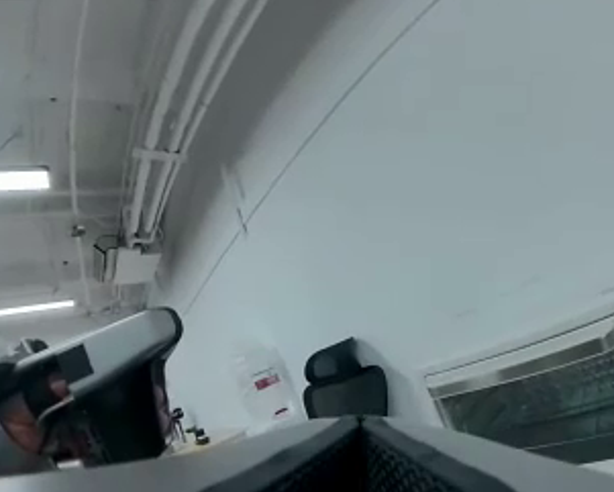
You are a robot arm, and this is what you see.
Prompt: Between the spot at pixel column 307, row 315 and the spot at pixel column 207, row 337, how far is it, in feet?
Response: The straight-line distance between the spot at pixel column 207, row 337 and the spot at pixel column 307, row 315 is 6.0 ft.

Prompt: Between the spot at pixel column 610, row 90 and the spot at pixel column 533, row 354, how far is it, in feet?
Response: The straight-line distance between the spot at pixel column 533, row 354 and the spot at pixel column 610, row 90 is 2.7 ft.

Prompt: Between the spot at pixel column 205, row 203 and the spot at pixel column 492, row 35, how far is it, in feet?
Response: The straight-line distance between the spot at pixel column 492, row 35 and the spot at pixel column 205, row 203 is 8.5 ft.

